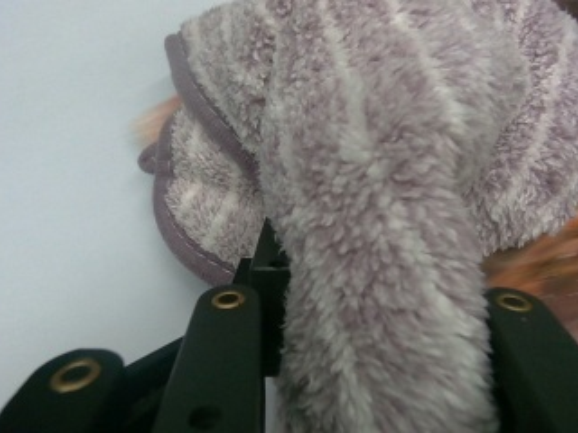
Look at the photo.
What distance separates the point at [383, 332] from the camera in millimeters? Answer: 61
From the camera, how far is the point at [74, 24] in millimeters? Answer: 197
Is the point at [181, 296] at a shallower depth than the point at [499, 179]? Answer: no
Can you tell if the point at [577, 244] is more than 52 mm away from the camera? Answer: yes
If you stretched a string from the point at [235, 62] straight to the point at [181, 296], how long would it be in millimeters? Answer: 74
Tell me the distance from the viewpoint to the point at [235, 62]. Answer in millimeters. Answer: 95
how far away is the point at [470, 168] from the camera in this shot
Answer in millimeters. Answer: 81
